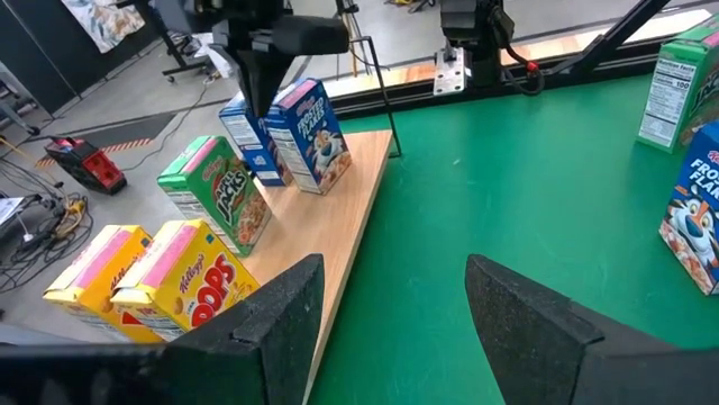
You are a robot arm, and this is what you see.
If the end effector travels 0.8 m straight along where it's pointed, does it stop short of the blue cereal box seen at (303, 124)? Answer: no
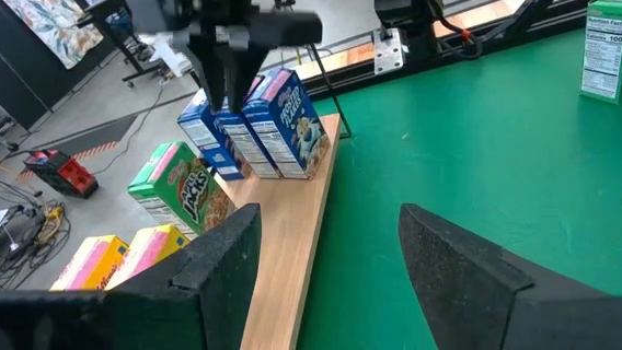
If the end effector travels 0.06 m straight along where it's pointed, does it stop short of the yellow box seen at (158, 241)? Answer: yes
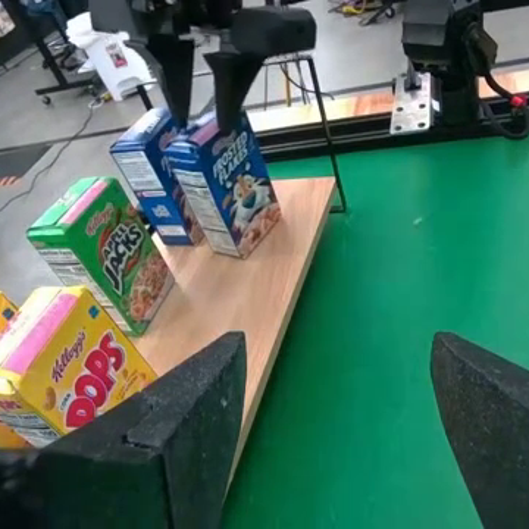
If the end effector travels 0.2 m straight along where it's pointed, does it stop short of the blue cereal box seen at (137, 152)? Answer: yes
